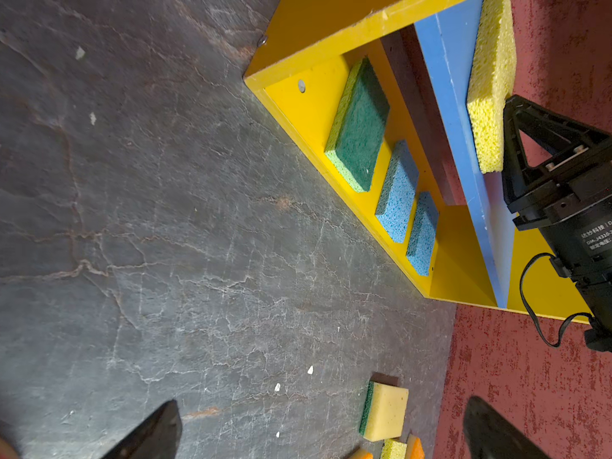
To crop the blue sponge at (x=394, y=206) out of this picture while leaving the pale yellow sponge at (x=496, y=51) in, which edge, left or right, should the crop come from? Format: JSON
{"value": "left"}
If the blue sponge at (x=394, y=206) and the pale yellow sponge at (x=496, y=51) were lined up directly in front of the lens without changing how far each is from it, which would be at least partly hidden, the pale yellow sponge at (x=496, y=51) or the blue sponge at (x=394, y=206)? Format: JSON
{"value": "the blue sponge"}
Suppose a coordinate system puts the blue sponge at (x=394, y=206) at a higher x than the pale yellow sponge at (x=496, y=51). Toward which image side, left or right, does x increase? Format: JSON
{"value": "left"}
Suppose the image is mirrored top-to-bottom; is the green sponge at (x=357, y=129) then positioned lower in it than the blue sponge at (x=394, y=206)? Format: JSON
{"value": "yes"}
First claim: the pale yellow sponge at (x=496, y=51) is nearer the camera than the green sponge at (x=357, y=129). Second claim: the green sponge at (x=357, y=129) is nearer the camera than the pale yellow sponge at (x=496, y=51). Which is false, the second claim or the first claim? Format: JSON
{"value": "the second claim"}
